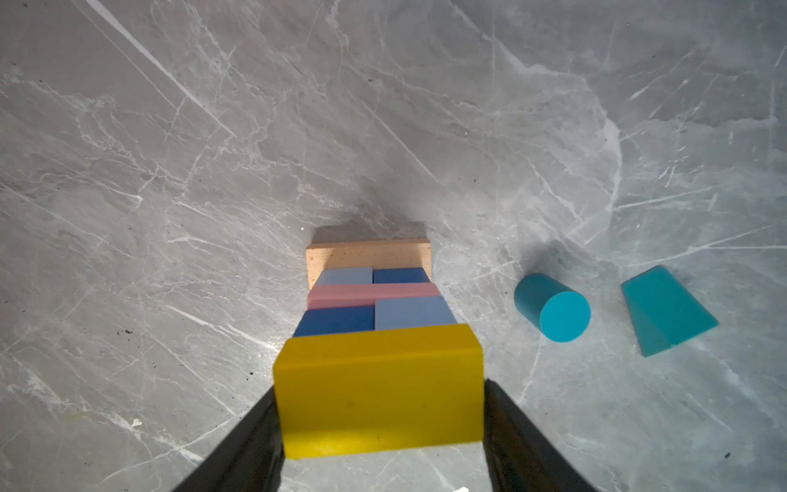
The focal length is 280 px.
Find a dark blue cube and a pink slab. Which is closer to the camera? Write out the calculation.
Dark blue cube: at (399, 276), depth ~ 15.0 cm
Pink slab: at (370, 293), depth ~ 12.6 cm
Compare the depths: 12.6 < 15.0
Closer to the camera: pink slab
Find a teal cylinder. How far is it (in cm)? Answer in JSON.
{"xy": [553, 308], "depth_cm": 15.7}
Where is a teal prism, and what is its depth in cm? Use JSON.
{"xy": [666, 308], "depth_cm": 17.4}
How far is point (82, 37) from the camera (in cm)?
15.3
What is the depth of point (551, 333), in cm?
16.0
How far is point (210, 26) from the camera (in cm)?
15.4
